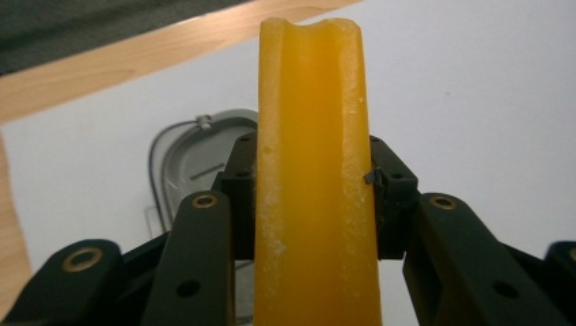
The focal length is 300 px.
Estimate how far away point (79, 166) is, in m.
0.220
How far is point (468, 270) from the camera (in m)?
0.055
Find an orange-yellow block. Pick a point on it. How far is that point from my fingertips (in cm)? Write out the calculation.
Where the fingertips would meet: pixel (301, 150), depth ~ 10.8 cm
Orange-yellow block: pixel (317, 290), depth ~ 7.2 cm
Ahead = object depth - fingertip depth = 7.2 - 10.8 = -3.6 cm
Right of the fingertips ~ 0.2 cm
Down from the fingertips ~ 3.6 cm
Total distance = sqrt(ahead**2 + right**2 + down**2) = sqrt((-3.6)**2 + 0.2**2 + 3.6**2) = 5.1 cm
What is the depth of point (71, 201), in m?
0.211
